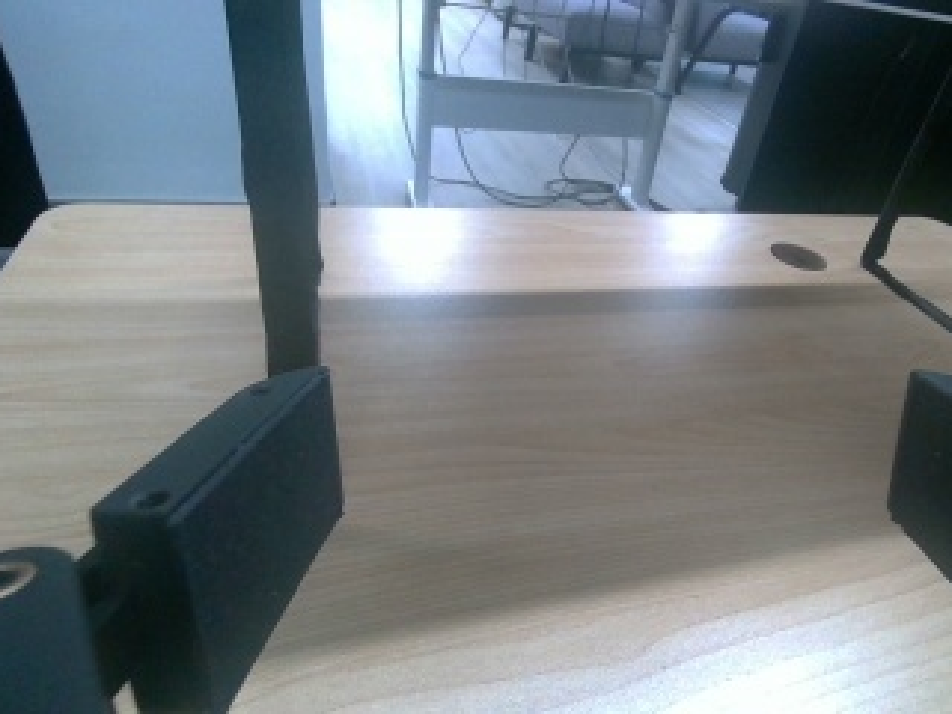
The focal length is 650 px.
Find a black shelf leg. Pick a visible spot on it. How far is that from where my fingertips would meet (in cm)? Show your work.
Where the fingertips would meet: pixel (613, 399), depth ~ 11.4 cm
Black shelf leg: pixel (281, 191), depth ~ 15.1 cm
Forward = object depth - fingertip depth = 15.1 - 11.4 = 3.7 cm
Right of the fingertips ~ -7.5 cm
Down from the fingertips ~ -4.6 cm
Distance = sqrt(forward**2 + right**2 + down**2) = sqrt(3.7**2 + (-7.5)**2 + (-4.6)**2) = 9.5 cm
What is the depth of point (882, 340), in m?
0.389
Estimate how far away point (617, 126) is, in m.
1.847
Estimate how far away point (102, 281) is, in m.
0.317
